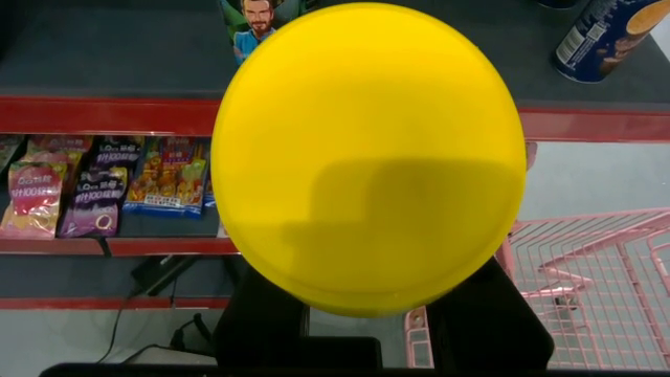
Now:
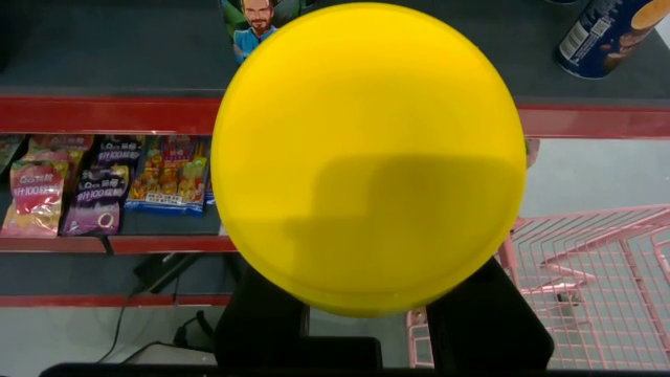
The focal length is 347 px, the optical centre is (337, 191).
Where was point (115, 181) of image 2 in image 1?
[114, 183]
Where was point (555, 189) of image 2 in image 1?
[553, 193]
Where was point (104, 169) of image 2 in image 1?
[102, 170]
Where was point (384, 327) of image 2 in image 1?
[383, 330]
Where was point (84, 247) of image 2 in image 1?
[81, 249]
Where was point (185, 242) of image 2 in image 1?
[183, 244]
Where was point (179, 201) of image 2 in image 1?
[177, 203]
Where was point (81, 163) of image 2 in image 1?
[79, 165]
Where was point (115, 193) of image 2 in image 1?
[114, 194]
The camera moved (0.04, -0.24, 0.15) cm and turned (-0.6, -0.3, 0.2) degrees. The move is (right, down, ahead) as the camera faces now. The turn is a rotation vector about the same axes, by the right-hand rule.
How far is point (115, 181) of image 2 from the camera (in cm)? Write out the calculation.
Match in image 1: (114, 183)
Lens distortion: small
Without the rotation = (114, 183) rotated by (0.6, 0.3, -0.2) degrees = (116, 180)
Disparity in x = 116 - 115 = 1 px, too small to triangulate
Estimated depth ~ 75.7 cm
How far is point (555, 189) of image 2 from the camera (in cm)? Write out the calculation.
Match in image 1: (553, 193)
Lens distortion: small
Without the rotation = (553, 193) rotated by (0.6, 0.3, -0.2) degrees = (556, 189)
Disparity in x = 556 - 555 = 1 px, too small to triangulate
Estimated depth ~ 142.1 cm
